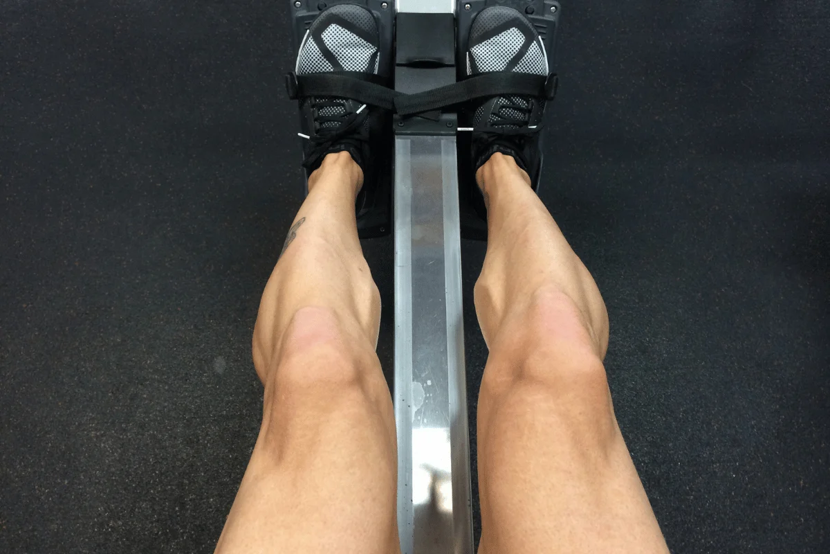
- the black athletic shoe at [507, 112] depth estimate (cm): 91.7
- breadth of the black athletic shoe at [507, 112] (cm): 11.7
